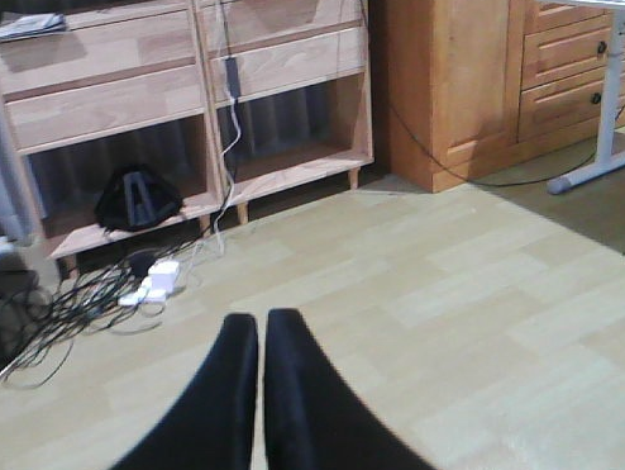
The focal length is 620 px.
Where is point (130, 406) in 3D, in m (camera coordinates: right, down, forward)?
(-0.422, 0.397, 1.456)

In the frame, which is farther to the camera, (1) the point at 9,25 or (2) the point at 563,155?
(2) the point at 563,155

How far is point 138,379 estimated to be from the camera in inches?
60.50

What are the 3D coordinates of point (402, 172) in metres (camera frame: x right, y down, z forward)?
(0.344, -0.236, 2.409)

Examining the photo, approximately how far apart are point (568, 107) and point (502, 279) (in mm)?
1039

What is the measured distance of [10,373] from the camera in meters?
1.599

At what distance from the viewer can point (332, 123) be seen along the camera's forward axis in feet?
8.208

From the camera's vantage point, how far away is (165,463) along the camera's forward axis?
7.1 cm

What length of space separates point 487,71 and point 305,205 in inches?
30.78

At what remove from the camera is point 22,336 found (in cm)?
167.0

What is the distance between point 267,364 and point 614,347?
158.7 centimetres

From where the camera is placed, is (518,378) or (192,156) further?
(192,156)

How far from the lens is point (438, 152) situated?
222.0 cm

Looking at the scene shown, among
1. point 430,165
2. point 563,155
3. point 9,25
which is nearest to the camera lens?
point 9,25

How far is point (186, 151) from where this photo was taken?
90.00 inches

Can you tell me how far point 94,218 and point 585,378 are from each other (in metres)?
1.507

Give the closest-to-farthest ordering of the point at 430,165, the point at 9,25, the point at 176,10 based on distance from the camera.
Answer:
the point at 9,25
the point at 176,10
the point at 430,165

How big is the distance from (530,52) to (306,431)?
2.403 metres

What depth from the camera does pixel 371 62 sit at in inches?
91.72

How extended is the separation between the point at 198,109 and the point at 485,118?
1036mm

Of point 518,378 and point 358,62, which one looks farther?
point 358,62

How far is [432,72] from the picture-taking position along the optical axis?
6.795 feet

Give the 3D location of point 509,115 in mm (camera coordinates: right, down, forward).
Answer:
(713, -435, 2329)
